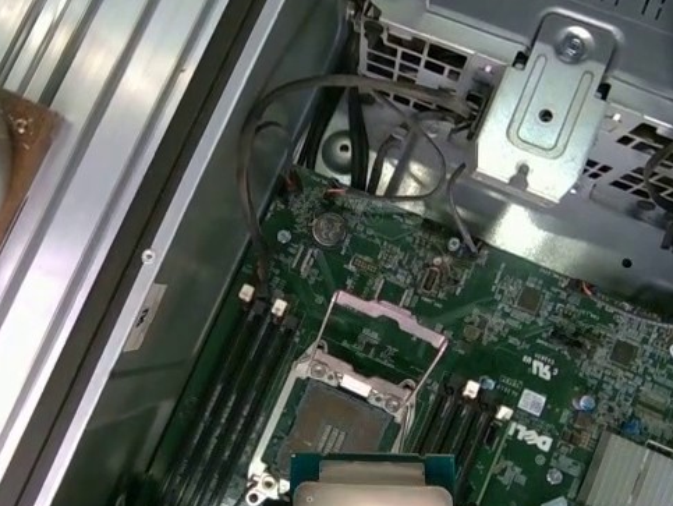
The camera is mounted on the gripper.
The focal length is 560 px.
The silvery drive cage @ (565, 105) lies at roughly 0.258 m from the camera.
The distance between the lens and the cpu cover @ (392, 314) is 0.275 m.
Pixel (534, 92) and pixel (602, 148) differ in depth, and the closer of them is pixel (534, 92).
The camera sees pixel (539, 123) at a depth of 0.257 m.
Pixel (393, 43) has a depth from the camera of 0.287 m.
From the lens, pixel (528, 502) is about 0.310 m away.
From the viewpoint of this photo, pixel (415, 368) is 0.322 m away.
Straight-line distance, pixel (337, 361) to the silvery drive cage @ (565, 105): 0.174 m.
